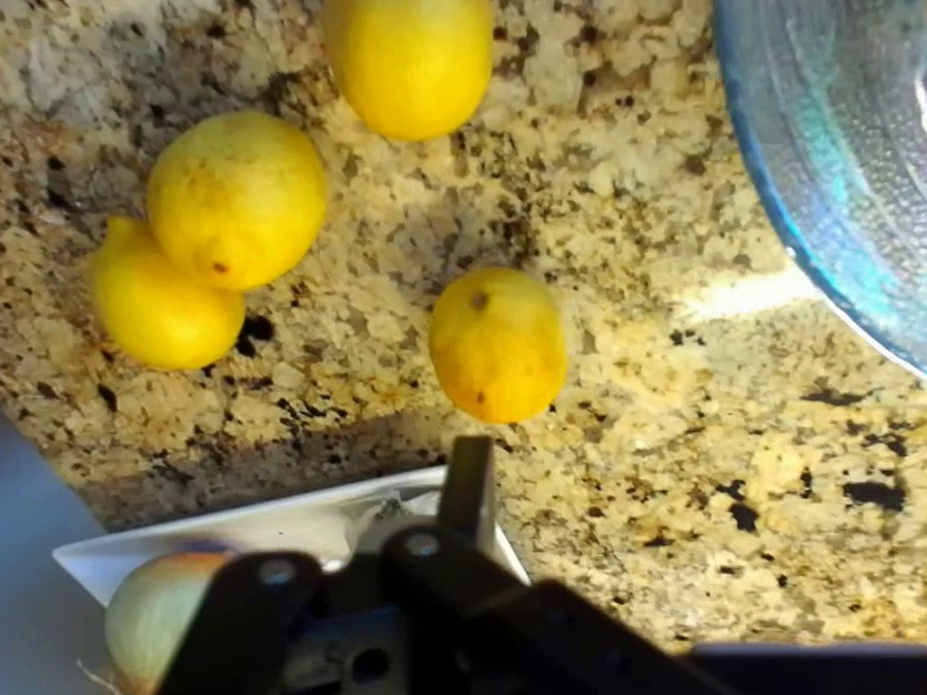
how far away is the bowl from the camera in this shot
In cm, please. Round it. Spell it out.
Twenty-four centimetres.
Please check if one of the lemons's width goes beyond 3.4 centimetres. Reply YES or NO.
YES.
